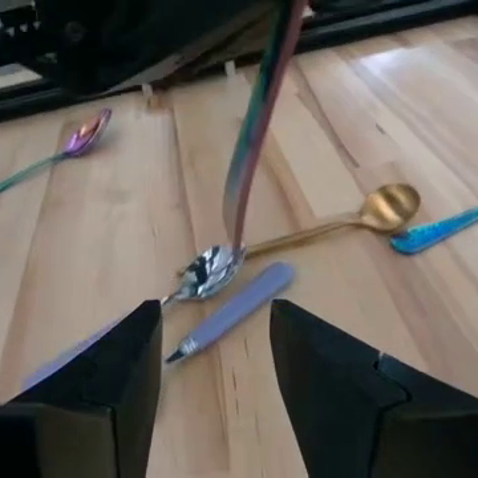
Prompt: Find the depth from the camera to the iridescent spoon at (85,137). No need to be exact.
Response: 18 inches

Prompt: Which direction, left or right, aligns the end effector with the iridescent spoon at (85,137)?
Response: left

